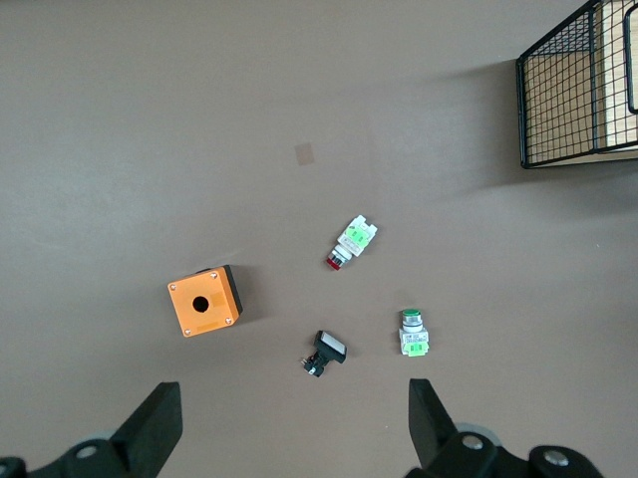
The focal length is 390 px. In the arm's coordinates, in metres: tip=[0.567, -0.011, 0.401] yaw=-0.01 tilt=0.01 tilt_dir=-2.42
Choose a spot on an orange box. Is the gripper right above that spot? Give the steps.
Orange box: pixel (204, 298)
Where the gripper would land: (318, 258)
Error right in the image ~ -0.153 m
Error up in the image ~ -0.044 m
Image right, in the arm's axes = (cos(yaw), sin(yaw)) = (cos(-0.01), sin(-0.01)) = (1.000, -0.010)
Image up, in the arm's axes = (-sin(yaw), cos(yaw)) = (0.010, 1.000)
Move = error right * image right + error up * image up = -0.153 * (1.000, -0.010) + (-0.044) * (0.010, 1.000) = (-0.153, -0.042) m
Goal = tip + move = (0.567, -0.011) + (-0.153, -0.042) = (0.414, -0.053) m
Length of the move = sqrt((-0.153)**2 + (-0.042)**2) = 0.159 m
Lined up (within 0.02 m)? 0.159 >= 0.02, so no
